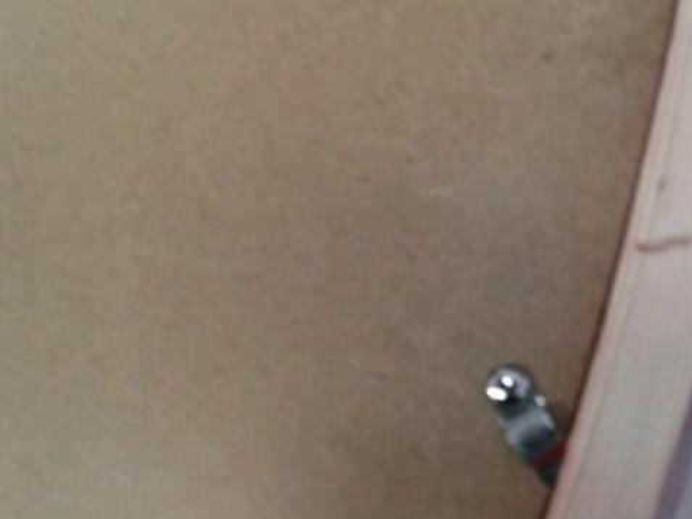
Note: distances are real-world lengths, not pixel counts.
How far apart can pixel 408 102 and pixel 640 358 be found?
0.064 metres

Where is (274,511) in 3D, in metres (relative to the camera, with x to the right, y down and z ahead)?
(-0.014, 0.049, 0.139)

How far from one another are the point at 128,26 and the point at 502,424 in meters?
0.121

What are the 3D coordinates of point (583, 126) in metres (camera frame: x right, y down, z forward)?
(0.041, -0.023, 0.124)

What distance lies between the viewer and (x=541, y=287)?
0.120 meters

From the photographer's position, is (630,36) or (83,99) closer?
(630,36)

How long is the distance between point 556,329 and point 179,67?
9.8cm

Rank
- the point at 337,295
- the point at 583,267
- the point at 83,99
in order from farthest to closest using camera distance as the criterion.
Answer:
the point at 83,99 > the point at 337,295 > the point at 583,267

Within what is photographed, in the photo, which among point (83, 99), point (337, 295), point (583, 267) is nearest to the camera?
point (583, 267)

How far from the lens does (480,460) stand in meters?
0.126

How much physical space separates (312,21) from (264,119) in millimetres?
23

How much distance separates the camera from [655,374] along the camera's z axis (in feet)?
0.346

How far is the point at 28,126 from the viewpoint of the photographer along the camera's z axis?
0.174 m

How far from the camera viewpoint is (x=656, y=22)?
12.3 cm

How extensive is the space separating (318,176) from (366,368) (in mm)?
39

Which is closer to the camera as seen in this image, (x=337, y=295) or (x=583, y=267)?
(x=583, y=267)

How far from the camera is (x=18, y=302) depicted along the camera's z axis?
0.168m

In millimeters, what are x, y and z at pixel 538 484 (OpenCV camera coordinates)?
(33, 39, 121)

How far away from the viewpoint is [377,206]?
0.139 metres

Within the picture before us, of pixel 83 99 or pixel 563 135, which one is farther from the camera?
pixel 83 99

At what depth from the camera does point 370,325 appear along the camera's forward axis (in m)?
0.136

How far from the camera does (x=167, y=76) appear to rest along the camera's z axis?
15.9 centimetres

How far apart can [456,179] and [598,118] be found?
2.8 cm
